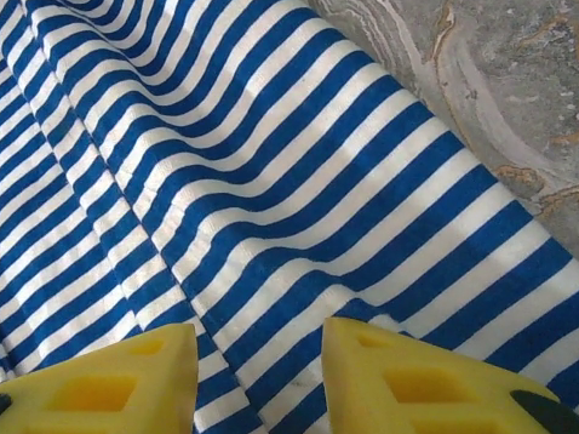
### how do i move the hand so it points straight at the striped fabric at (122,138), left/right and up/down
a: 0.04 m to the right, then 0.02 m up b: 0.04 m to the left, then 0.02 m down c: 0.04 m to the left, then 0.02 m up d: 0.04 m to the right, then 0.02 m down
c

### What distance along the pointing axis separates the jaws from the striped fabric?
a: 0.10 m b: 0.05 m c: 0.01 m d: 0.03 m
b

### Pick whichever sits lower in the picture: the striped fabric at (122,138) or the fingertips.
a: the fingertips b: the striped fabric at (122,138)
a

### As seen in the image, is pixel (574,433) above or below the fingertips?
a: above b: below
b

